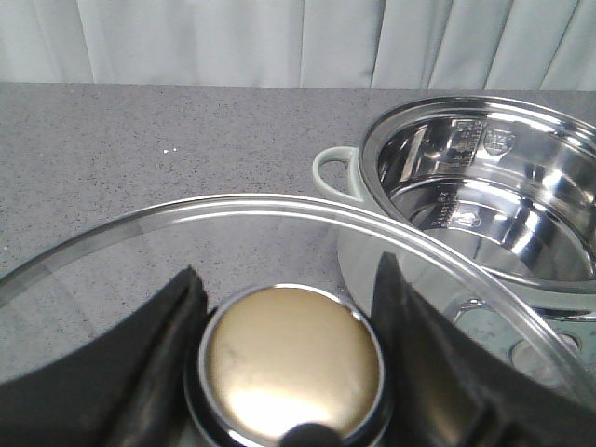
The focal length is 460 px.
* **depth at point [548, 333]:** 0.155 metres
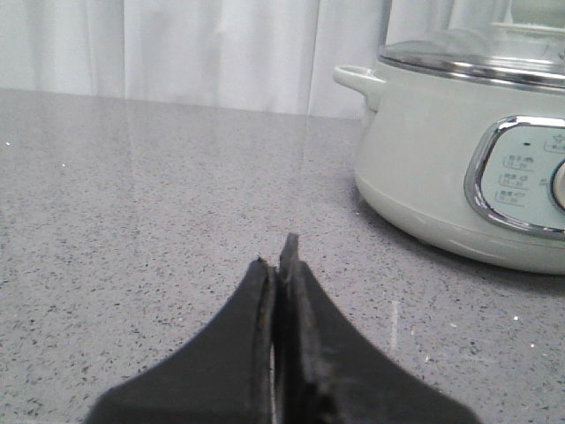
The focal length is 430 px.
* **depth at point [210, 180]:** 0.438 metres
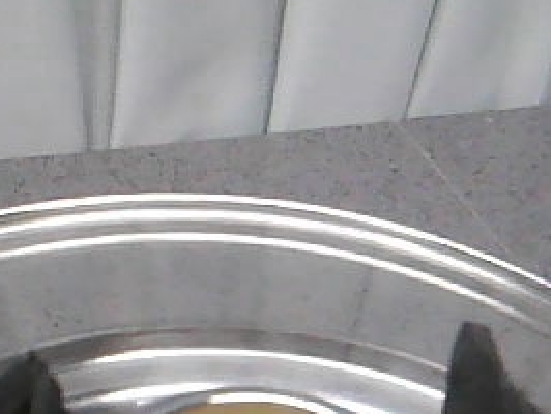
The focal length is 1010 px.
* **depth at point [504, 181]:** 0.586 metres
